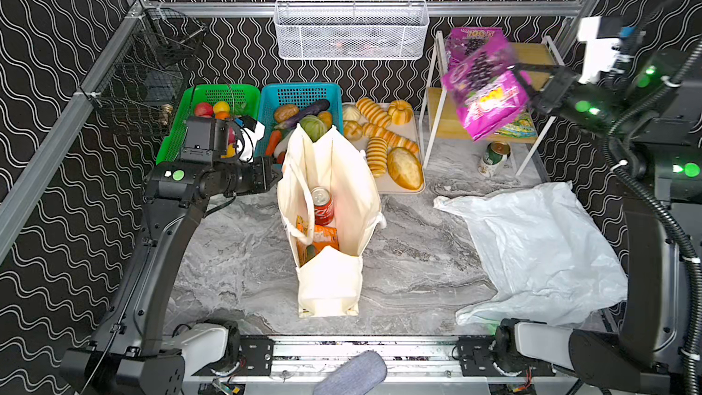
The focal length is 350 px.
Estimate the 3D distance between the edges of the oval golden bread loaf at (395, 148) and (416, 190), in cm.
14.1
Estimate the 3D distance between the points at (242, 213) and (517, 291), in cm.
74.0
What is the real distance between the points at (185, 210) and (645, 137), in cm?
57.1
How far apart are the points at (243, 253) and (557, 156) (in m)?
0.98
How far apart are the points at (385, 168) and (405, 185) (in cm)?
7.8
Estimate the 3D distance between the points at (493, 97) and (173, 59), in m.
0.81
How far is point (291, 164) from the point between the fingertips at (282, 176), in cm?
3.7
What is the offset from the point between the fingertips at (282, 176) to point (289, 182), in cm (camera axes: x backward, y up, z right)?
-3.5, -1.6, 0.9
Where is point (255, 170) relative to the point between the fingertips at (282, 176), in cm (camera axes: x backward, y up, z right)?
9.5, 1.9, -3.4
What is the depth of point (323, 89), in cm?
117.7
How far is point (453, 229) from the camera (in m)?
0.96
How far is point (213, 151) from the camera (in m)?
0.53
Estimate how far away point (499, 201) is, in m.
0.96
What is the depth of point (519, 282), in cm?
86.3
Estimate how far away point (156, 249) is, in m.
0.43
